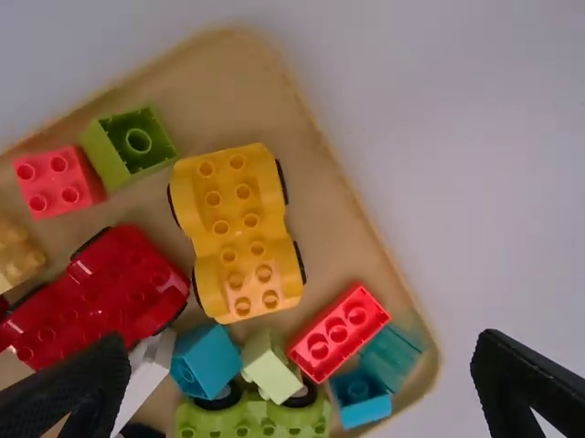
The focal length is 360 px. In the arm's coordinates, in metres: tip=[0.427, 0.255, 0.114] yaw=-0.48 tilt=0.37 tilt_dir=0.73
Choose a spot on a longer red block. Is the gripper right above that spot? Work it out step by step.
Longer red block: at (338, 333)
Going straight down, the gripper lands at: (277, 268)
Gap right in the picture ~ 0.041 m
Gap up in the picture ~ -0.052 m
Picture right, in the arm's axes = (cos(yaw), sin(yaw)) = (cos(-0.48), sin(-0.48)) = (0.887, -0.462)
Picture up, in the arm's axes = (-sin(yaw), cos(yaw)) = (0.462, 0.887)
Move = gap right * picture right + gap up * picture up = 0.041 * (0.887, -0.462) + (-0.052) * (0.462, 0.887) = (0.012, -0.065) m
Goal = tip + move = (0.427, 0.255) + (0.012, -0.065) = (0.439, 0.190) m
Distance to move = sqrt(0.012**2 + (-0.065)**2) = 0.066 m
Lined up (within 0.02 m)? 0.066 >= 0.02, so no
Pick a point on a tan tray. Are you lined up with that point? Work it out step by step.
Tan tray: at (228, 82)
Going straight down, the gripper lands at: (277, 268)
Gap right in the picture ~ -0.024 m
Gap up in the picture ~ 0.101 m
Picture right, in the arm's axes = (cos(yaw), sin(yaw)) = (cos(-0.48), sin(-0.48)) = (0.887, -0.462)
Picture up, in the arm's axes = (-sin(yaw), cos(yaw)) = (0.462, 0.887)
Move = gap right * picture right + gap up * picture up = -0.024 * (0.887, -0.462) + 0.101 * (0.462, 0.887) = (0.025, 0.101) m
Goal = tip + move = (0.427, 0.255) + (0.025, 0.101) = (0.452, 0.356) m
Distance to move = sqrt(0.025**2 + 0.101**2) = 0.104 m
Lined up (within 0.02 m)? 0.104 >= 0.02, so no
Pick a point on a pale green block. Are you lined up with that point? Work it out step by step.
Pale green block: at (271, 364)
Going straight down, the gripper lands at: (277, 268)
Gap right in the picture ~ -0.003 m
Gap up in the picture ~ -0.060 m
Picture right, in the arm's axes = (cos(yaw), sin(yaw)) = (cos(-0.48), sin(-0.48)) = (0.887, -0.462)
Picture up, in the arm's axes = (-sin(yaw), cos(yaw)) = (0.462, 0.887)
Move = gap right * picture right + gap up * picture up = -0.003 * (0.887, -0.462) + (-0.060) * (0.462, 0.887) = (-0.030, -0.052) m
Goal = tip + move = (0.427, 0.255) + (-0.030, -0.052) = (0.397, 0.203) m
Distance to move = sqrt((-0.030)**2 + (-0.052)**2) = 0.060 m
Lined up (within 0.02 m)? 0.060 >= 0.02, so no
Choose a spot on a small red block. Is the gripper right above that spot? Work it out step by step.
Small red block: at (54, 188)
Going straight down, the gripper lands at: (277, 268)
Gap right in the picture ~ -0.116 m
Gap up in the picture ~ 0.042 m
Picture right, in the arm's axes = (cos(yaw), sin(yaw)) = (cos(-0.48), sin(-0.48)) = (0.887, -0.462)
Picture up, in the arm's axes = (-sin(yaw), cos(yaw)) = (0.462, 0.887)
Move = gap right * picture right + gap up * picture up = -0.116 * (0.887, -0.462) + 0.042 * (0.462, 0.887) = (-0.083, 0.091) m
Goal = tip + move = (0.427, 0.255) + (-0.083, 0.091) = (0.344, 0.346) m
Distance to move = sqrt((-0.083)**2 + 0.091**2) = 0.123 m
Lined up (within 0.02 m)? 0.123 >= 0.02, so no
